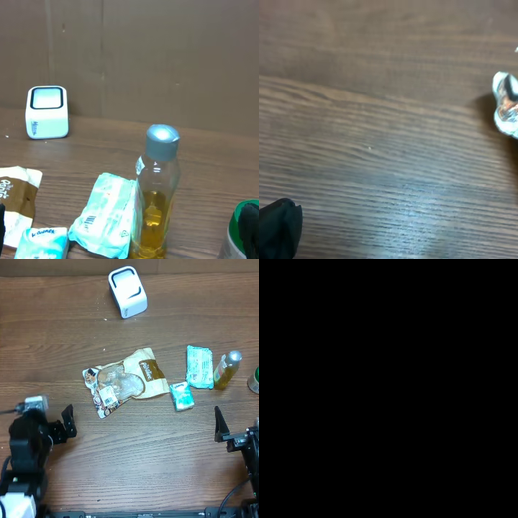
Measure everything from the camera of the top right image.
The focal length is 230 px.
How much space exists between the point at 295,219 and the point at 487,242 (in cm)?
13.1

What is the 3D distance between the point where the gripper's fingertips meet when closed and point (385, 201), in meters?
0.072

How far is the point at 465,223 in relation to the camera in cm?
16.3

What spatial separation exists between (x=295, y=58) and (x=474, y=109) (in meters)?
0.167

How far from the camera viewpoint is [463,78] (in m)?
0.228

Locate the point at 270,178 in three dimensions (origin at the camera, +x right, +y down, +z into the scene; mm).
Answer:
(-78, 33, 163)

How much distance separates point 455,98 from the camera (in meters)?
0.215

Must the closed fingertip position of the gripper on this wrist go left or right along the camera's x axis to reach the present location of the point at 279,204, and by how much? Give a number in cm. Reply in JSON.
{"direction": "left", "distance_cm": 4.7}

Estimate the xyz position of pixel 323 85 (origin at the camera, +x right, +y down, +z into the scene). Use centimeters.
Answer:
(-5.4, -3.7, 20.4)

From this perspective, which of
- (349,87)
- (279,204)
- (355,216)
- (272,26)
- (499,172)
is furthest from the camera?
(272,26)

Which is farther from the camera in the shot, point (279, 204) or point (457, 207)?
point (457, 207)

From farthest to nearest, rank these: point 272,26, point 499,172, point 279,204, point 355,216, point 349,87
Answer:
point 272,26
point 349,87
point 499,172
point 355,216
point 279,204

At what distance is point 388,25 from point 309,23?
3.09 inches

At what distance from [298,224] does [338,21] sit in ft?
0.678

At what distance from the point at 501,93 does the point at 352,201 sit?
0.479 feet

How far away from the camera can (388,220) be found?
0.158m

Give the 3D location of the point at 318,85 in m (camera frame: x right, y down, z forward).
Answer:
(-0.059, -0.037, 0.203)

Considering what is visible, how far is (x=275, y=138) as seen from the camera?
0.177 metres

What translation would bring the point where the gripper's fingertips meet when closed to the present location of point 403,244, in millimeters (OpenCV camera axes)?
(2, 41, 57)

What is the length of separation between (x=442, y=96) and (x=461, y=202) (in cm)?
9.6

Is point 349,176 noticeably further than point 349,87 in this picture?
No

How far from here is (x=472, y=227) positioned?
0.162 metres

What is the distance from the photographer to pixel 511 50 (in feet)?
0.844

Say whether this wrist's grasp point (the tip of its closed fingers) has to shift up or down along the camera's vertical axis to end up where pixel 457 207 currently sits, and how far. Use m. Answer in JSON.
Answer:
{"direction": "down", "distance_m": 0.023}

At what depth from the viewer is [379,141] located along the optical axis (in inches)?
7.28

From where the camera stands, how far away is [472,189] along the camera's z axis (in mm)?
175

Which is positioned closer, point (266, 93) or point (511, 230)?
point (511, 230)
